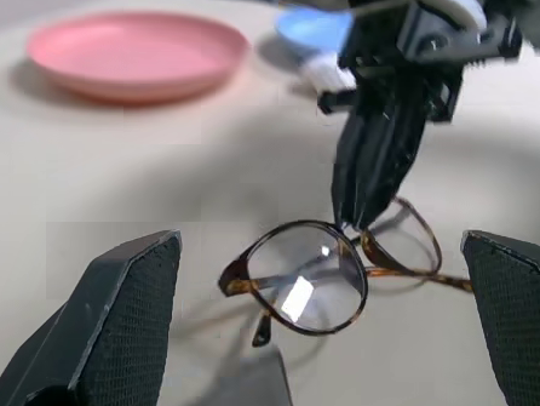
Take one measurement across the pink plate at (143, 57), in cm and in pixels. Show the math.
Real size ≈ 17.5 cm
Edges: (30, 57), (243, 57)
Apparent size = 243 - 30 = 213 px
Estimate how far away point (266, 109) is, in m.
0.377
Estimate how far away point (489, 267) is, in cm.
9.4
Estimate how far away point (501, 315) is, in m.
0.087
